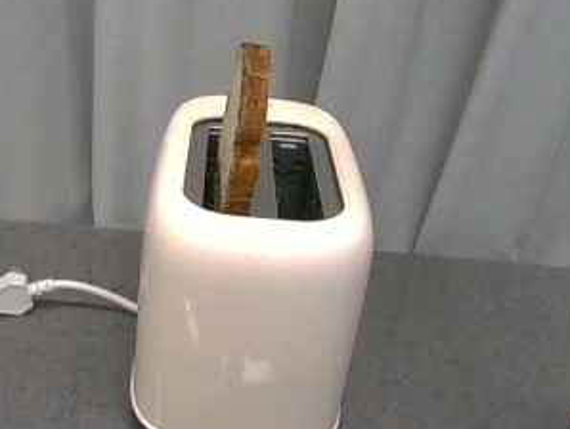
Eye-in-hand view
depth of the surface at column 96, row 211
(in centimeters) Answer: 71.1 cm.
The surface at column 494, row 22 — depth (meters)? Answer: 0.641 m.
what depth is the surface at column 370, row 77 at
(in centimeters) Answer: 66.0 cm.
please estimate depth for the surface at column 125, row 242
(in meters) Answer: 0.697 m.
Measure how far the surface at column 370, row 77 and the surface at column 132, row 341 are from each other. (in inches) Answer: 11.4 in.
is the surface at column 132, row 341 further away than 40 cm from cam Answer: Yes.
